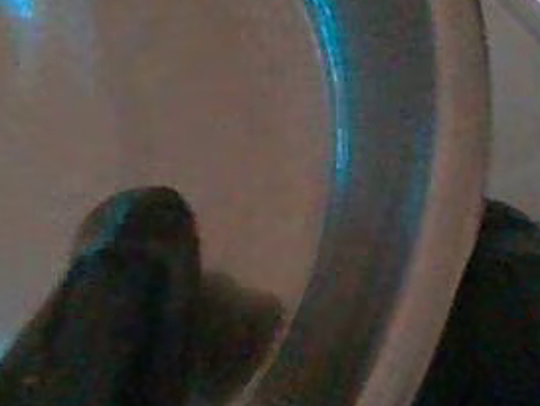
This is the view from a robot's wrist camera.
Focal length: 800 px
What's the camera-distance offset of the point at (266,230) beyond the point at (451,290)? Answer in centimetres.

3.6 cm

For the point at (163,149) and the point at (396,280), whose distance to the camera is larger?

the point at (163,149)

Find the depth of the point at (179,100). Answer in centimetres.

12.3 cm

